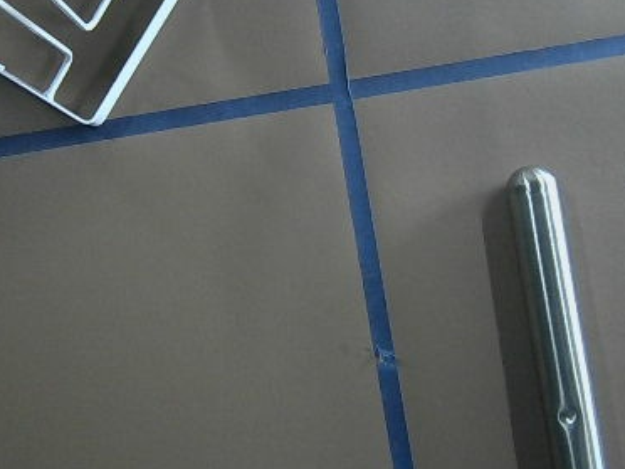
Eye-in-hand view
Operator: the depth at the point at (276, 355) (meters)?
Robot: Depth: 0.391m.
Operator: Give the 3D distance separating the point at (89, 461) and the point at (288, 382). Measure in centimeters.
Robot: About 10.6cm.
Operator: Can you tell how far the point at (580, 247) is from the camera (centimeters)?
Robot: Estimated at 38.8cm.
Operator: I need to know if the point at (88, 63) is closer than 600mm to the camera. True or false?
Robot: True.
